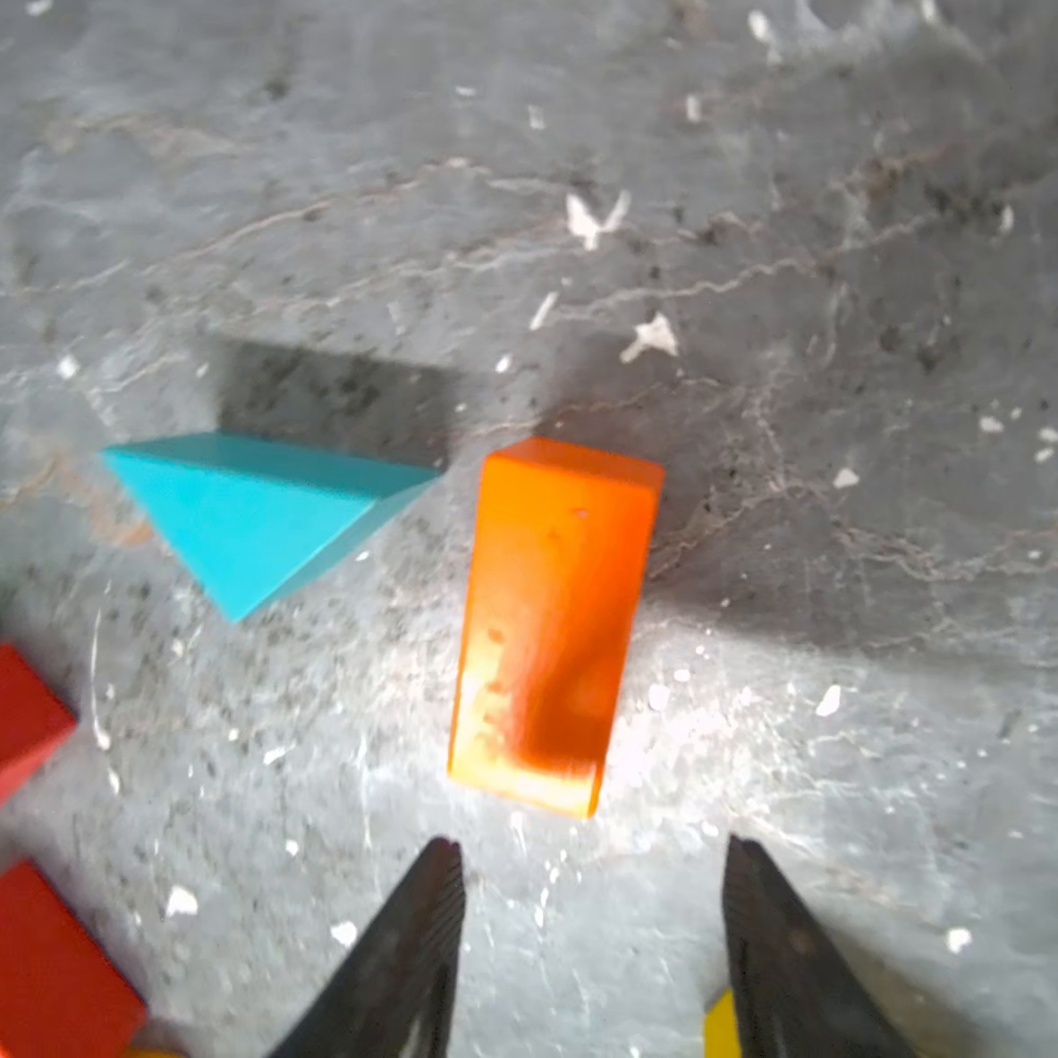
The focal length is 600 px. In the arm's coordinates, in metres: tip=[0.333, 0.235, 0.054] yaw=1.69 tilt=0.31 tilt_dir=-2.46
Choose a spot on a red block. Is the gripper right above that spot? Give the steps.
Red block: pixel (2, 985)
Spot straight below the gripper: (640, 720)
Gap right in the image ≈ -0.170 m
Gap up in the image ≈ -0.081 m
Image right, in the arm's axes = (cos(yaw), sin(yaw)) = (cos(1.69), sin(1.69)) = (-0.119, 0.993)
Image up, in the arm's axes = (-sin(yaw), cos(yaw)) = (-0.993, -0.119)
Move = gap right × image right + gap up × image up = -0.170 × (-0.119, 0.993) + (-0.081) × (-0.993, -0.119) = (0.101, -0.159) m
Goal = tip + move = (0.333, 0.235) + (0.101, -0.159) = (0.434, 0.076) m
Length of the move = √(0.101² + (-0.159)²) = 0.188 m
Lined up (within 0.02 m)? 0.188 ≥ 0.02, so no
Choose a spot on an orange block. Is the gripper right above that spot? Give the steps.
Orange block: pixel (569, 504)
Spot straight below the gripper: (640, 720)
Gap right in the image ≈ -0.009 m
Gap up in the image ≈ 0.051 m
Image right, in the arm's axes = (cos(yaw), sin(yaw)) = (cos(1.69), sin(1.69)) = (-0.119, 0.993)
Image up, in the arm's axes = (-sin(yaw), cos(yaw)) = (-0.993, -0.119)
Move = gap right × image right + gap up × image up = -0.009 × (-0.119, 0.993) + 0.051 × (-0.993, -0.119) = (-0.050, -0.015) m
Goal = tip + move = (0.333, 0.235) + (-0.050, -0.015) = (0.283, 0.220) m
Length of the move = √((-0.050)² + (-0.015)²) = 0.052 m
Lined up (within 0.02 m)? 0.052 ≥ 0.02, so no
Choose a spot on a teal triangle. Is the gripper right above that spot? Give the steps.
Teal triangle: pixel (258, 508)
Spot straight below the gripper: (640, 720)
Gap right in the image ≈ -0.066 m
Gap up in the image ≈ 0.049 m
Image right, in the arm's axes = (cos(yaw), sin(yaw)) = (cos(1.69), sin(1.69)) = (-0.119, 0.993)
Image up, in the arm's axes = (-sin(yaw), cos(yaw)) = (-0.993, -0.119)
Move = gap right × image right + gap up × image up = -0.066 × (-0.119, 0.993) + 0.049 × (-0.993, -0.119) = (-0.041, -0.071) m
Goal = tip + move = (0.333, 0.235) + (-0.041, -0.071) = (0.292, 0.164) m
Length of the move = √((-0.041)² + (-0.071)²) = 0.082 m
Lined up (within 0.02 m)? 0.082 ≥ 0.02, so no
